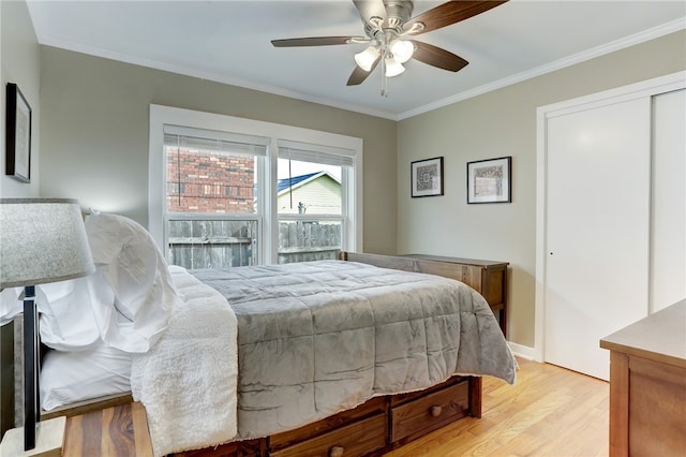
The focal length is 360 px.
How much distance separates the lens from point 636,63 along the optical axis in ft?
8.19

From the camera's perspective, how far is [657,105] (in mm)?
2428

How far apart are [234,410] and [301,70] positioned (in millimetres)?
2650

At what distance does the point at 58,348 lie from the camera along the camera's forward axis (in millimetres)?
1196

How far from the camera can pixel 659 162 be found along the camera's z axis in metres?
2.42

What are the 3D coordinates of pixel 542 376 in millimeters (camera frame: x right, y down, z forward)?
(1512, 1115, 2738)

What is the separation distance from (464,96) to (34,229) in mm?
3577

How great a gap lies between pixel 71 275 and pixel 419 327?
4.61 ft

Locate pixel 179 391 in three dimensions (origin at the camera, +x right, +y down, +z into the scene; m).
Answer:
(-0.54, 0.54, 1.21)

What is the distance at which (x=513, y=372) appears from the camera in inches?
75.2

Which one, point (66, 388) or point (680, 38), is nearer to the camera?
point (66, 388)

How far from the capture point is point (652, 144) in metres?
2.44

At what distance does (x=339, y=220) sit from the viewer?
4.07 meters

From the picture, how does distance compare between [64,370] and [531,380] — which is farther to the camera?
[531,380]

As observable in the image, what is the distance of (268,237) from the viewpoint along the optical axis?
3.49m

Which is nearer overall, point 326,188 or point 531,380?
point 531,380

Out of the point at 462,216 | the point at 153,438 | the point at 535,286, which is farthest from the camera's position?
the point at 462,216

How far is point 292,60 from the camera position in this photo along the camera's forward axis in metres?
2.87

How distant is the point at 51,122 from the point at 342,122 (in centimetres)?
250

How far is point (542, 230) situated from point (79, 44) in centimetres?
378

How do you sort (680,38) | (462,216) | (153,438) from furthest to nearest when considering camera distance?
(462,216) → (680,38) → (153,438)

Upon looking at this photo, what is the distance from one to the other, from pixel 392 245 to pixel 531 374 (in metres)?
2.05

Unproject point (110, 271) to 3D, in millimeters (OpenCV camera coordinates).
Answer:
(-800, 150, 1249)
